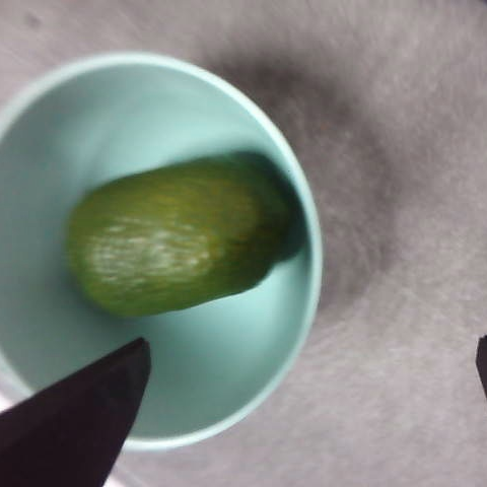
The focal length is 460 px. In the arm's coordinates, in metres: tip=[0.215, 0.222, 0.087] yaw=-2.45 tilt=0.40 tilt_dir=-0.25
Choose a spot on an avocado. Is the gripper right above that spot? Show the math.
Avocado: pixel (178, 249)
Where the gripper would land: (351, 308)
Gap right in the picture ~ -0.046 m
Gap up in the picture ~ 0.026 m
Picture right, in the arm's axes = (cos(yaw), sin(yaw)) = (cos(-2.45), sin(-2.45)) = (-0.770, -0.638)
Picture up, in the arm's axes = (-sin(yaw), cos(yaw)) = (0.638, -0.770)
Move = gap right * picture right + gap up * picture up = -0.046 * (-0.770, -0.638) + 0.026 * (0.638, -0.770) = (0.052, 0.009) m
New position = tip + move = (0.215, 0.222) + (0.052, 0.009) = (0.267, 0.231) m
Distance to move = sqrt(0.052**2 + 0.009**2) = 0.053 m
Lined up (within 0.02 m)? 0.053 >= 0.02, so no
